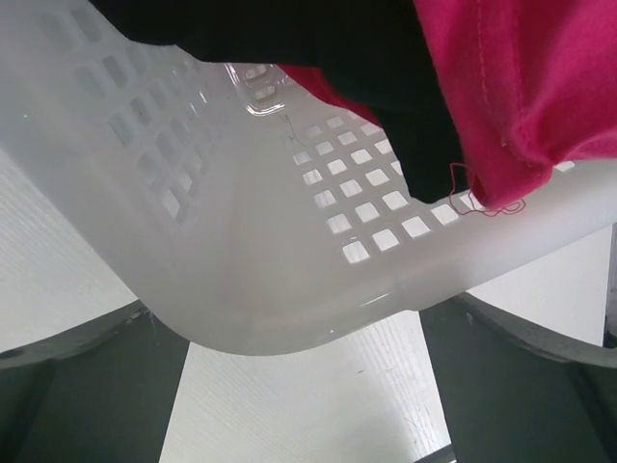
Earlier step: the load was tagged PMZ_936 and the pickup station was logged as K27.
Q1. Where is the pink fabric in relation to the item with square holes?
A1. In it, hanging near the side

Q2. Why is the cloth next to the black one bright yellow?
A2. It isn't yellow; it's pinkish red.

Q3. Sideways adjustment for the basket at (241,280)?
A3. 1.7 cm to the left

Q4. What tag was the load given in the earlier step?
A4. PMZ_936

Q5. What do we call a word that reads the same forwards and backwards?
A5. A word that reads the same both ways is called a palindrome.

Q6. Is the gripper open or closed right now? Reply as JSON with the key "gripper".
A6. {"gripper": "open"}

